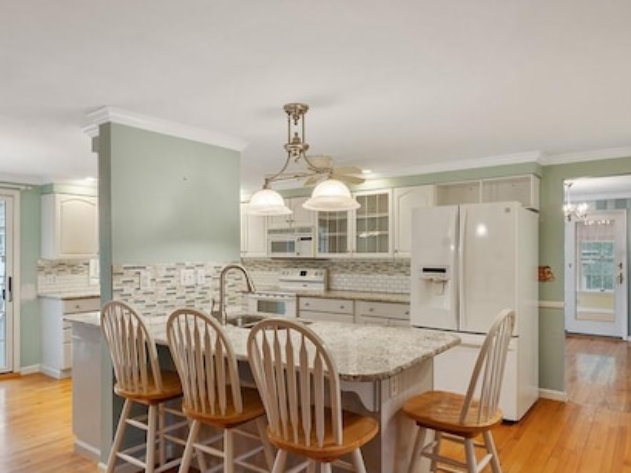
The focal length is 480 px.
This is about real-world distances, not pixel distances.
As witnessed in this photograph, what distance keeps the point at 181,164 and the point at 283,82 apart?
1.19m

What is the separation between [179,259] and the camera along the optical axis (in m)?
3.31

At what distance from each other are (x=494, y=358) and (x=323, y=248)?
3.49m

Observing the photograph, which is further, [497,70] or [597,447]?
[597,447]

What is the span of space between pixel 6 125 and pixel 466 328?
145 inches

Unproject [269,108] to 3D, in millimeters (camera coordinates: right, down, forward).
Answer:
(-276, -763, 2888)

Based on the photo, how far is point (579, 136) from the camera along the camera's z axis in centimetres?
359

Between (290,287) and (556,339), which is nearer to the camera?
(556,339)

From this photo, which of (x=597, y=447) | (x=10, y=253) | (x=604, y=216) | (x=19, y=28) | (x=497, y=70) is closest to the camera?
(x=19, y=28)

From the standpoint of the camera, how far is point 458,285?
3846 mm

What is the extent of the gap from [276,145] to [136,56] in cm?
182

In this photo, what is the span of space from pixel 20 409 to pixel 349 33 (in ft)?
13.7

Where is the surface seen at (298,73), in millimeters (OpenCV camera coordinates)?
(-81, -786, 2332)

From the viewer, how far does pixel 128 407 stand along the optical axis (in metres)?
2.61

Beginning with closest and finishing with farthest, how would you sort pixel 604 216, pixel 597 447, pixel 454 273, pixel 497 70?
pixel 497 70
pixel 597 447
pixel 454 273
pixel 604 216

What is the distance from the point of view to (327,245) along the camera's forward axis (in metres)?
5.46

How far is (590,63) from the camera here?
2.22 metres

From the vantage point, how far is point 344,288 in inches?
222

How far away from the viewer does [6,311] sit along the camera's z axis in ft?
17.4

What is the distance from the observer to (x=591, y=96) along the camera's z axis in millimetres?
2672

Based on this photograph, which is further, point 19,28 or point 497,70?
point 497,70

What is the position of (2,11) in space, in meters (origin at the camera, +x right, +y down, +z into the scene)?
(-1.13, -0.81, 1.75)

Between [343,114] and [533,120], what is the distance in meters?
1.27
